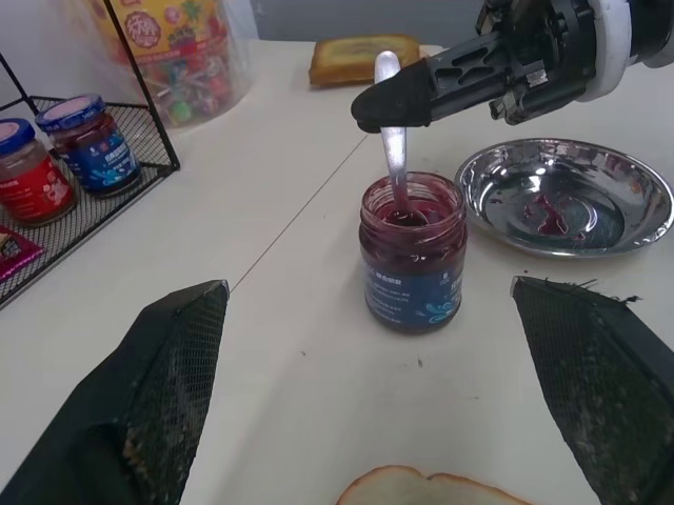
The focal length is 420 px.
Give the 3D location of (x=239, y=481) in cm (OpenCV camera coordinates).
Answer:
(-4.7, 10.7, 20.1)

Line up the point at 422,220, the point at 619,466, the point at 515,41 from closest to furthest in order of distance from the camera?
1. the point at 619,466
2. the point at 515,41
3. the point at 422,220

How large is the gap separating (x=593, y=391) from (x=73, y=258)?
38.8 centimetres

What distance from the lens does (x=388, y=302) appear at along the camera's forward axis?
9.15 inches

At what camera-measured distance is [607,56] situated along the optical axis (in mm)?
167

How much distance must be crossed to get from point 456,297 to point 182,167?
333 mm

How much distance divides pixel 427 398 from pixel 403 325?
42 mm

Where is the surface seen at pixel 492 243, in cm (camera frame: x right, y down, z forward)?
(11.0, -1.1, 29.6)

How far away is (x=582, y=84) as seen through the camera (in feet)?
0.592

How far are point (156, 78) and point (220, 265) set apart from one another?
29.0cm

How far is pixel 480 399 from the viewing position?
214 mm

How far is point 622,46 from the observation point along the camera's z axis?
164 millimetres

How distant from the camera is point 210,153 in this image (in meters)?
0.460

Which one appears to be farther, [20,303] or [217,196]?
[217,196]

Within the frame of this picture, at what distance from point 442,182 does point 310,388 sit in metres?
0.133

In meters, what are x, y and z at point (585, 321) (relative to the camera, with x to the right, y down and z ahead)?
(0.043, 0.011, 0.073)

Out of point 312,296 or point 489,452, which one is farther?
point 312,296

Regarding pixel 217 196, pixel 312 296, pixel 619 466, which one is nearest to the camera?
pixel 619 466

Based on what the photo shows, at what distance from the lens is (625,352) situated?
2.51 inches

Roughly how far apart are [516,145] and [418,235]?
0.624ft

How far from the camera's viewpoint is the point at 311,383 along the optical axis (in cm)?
23.5

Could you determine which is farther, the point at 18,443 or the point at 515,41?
the point at 18,443

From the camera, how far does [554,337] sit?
0.084 meters
